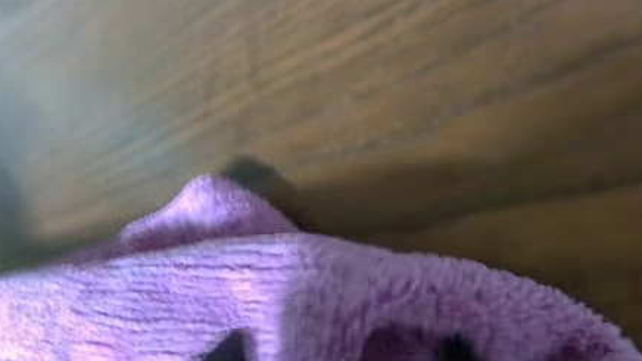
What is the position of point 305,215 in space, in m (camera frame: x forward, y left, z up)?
(0.149, 0.005, -0.011)

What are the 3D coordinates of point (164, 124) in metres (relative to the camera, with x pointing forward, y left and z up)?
(0.199, 0.064, 0.023)

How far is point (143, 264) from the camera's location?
0.155 m

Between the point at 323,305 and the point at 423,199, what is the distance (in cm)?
4.2

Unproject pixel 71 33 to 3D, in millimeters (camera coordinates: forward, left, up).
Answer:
(262, 133, 79)

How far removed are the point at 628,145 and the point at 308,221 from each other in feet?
0.286

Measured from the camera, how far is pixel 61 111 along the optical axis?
0.254 metres

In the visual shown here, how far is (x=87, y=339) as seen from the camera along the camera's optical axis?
0.162 metres

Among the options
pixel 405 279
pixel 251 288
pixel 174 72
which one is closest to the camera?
pixel 405 279

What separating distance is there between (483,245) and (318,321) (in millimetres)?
45

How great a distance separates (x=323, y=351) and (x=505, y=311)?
0.038m

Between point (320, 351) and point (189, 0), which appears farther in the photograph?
point (189, 0)

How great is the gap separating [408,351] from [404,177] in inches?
1.89

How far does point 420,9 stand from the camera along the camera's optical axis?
13.6cm

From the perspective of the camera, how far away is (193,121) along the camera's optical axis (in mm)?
188

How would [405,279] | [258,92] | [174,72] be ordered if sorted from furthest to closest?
[174,72], [258,92], [405,279]

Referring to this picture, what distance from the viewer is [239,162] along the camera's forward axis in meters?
0.169

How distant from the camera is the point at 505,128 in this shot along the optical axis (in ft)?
0.384

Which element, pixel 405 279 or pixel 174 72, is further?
pixel 174 72

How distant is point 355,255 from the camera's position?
0.360ft

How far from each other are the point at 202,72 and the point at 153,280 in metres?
0.083

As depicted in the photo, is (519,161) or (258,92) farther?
(258,92)

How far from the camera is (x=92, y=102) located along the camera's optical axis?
0.236 metres
